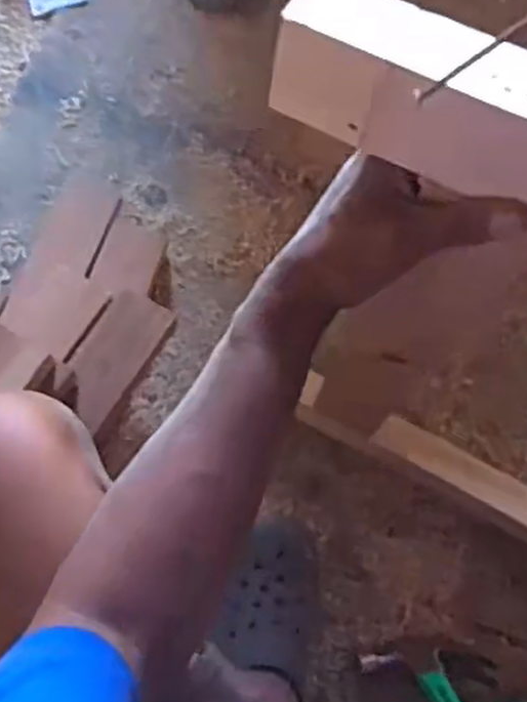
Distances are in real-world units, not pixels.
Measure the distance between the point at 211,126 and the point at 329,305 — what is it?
60.1 centimetres

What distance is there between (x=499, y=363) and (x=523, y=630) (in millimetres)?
289

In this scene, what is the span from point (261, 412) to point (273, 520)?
0.368 metres

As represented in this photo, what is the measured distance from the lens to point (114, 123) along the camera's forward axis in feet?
3.154

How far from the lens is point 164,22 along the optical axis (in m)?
1.018

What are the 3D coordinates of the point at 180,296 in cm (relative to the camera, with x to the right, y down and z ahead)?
(-10.0, -6.5, 90.0)

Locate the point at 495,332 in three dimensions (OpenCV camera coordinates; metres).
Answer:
(0.264, -0.021, 0.903)

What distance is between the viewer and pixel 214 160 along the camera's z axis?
96.6 cm

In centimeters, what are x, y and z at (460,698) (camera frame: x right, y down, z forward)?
(18.7, 33.4, 75.0)

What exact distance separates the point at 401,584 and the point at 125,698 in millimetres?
494

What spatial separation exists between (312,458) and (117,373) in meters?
0.228

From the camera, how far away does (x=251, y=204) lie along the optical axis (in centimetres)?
95.2

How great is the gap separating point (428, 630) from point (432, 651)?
0.065 ft

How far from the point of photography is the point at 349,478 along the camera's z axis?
0.824 meters

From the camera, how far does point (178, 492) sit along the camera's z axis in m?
0.427

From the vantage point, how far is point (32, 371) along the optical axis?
72.2 centimetres

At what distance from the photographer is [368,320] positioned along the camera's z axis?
0.908 meters

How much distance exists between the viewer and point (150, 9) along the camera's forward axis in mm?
1023
